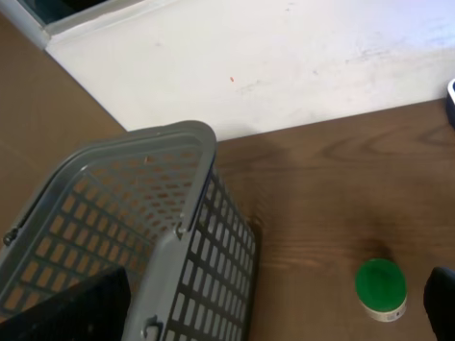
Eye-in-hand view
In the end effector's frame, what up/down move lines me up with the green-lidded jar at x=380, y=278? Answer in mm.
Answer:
Down: 237 mm
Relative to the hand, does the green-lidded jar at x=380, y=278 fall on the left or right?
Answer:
Right
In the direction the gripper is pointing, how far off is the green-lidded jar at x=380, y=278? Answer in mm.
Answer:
Approx. 241 mm
